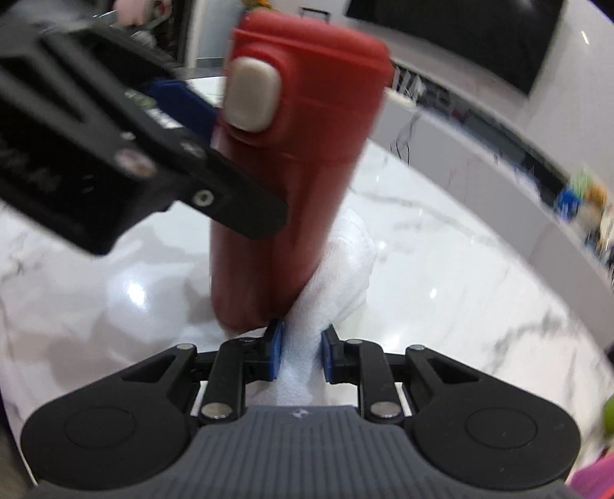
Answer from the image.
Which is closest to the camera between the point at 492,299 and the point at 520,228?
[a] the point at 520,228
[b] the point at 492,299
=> [b]
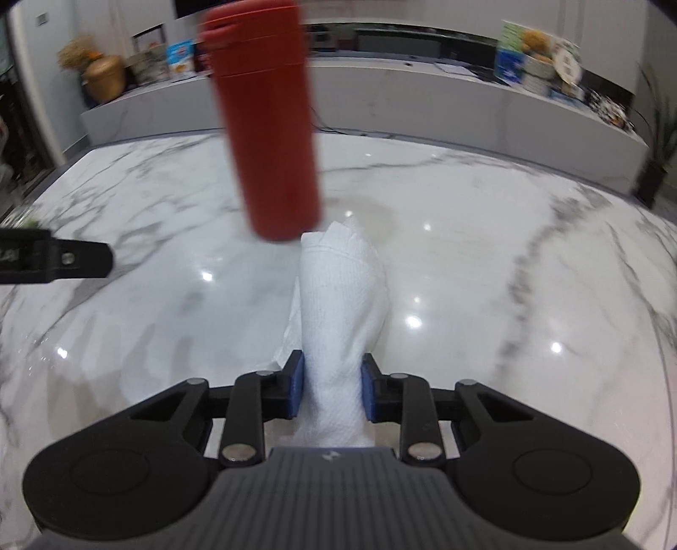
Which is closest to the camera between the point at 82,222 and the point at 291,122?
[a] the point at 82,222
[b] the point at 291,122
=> [b]
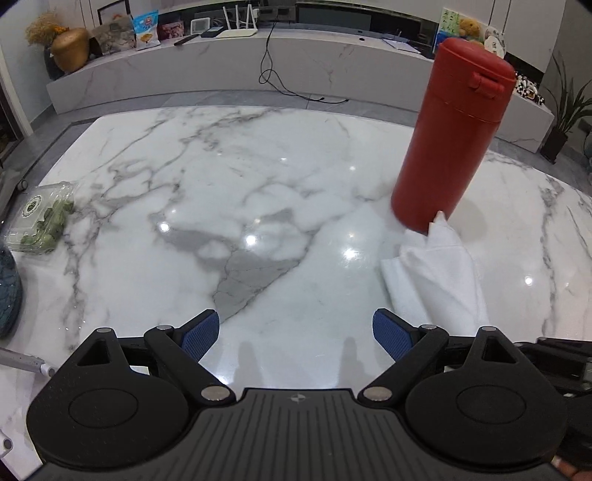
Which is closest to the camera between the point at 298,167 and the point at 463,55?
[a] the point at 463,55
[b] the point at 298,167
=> [a]
